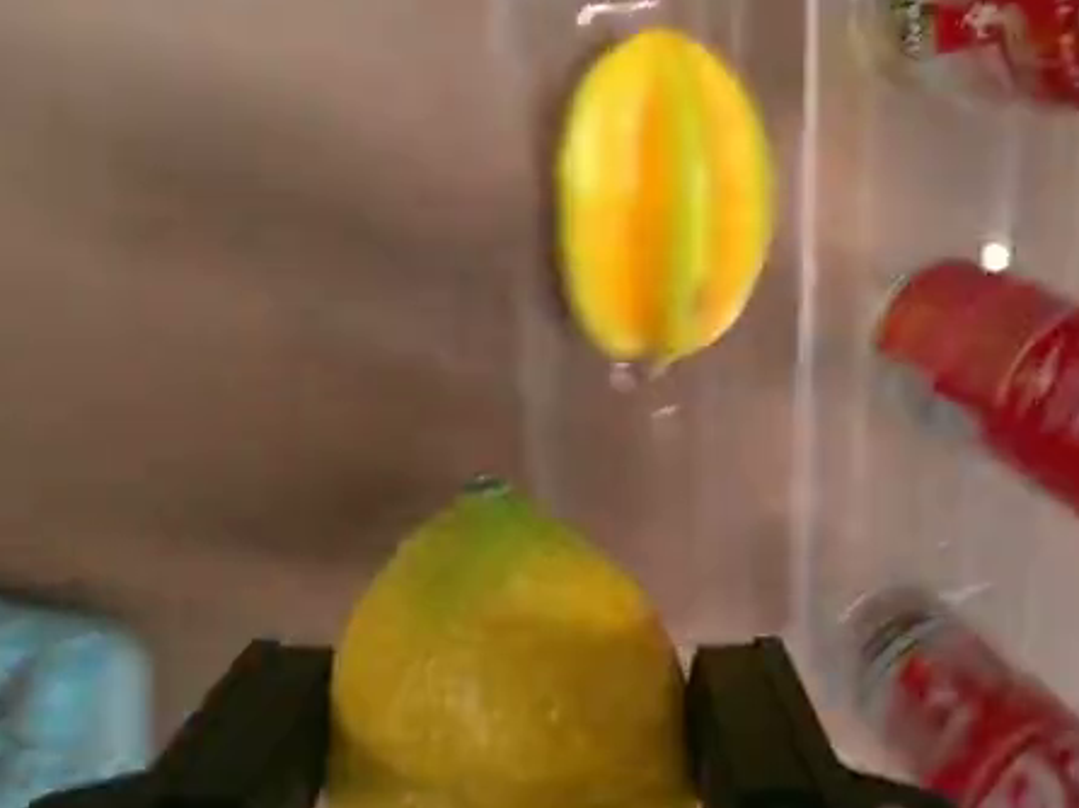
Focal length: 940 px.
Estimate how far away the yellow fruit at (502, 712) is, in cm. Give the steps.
Physical size ≈ 4.7 cm
Edges: (335, 712), (681, 712)
Size in pixels = 681 − 335 = 346 px
Distance = focal length × physical size ÷ size in pixels = 940 × 4.7 ÷ 346 = 12.8 cm
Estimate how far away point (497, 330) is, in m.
0.34
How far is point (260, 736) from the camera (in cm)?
11.1
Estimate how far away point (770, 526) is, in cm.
40.4
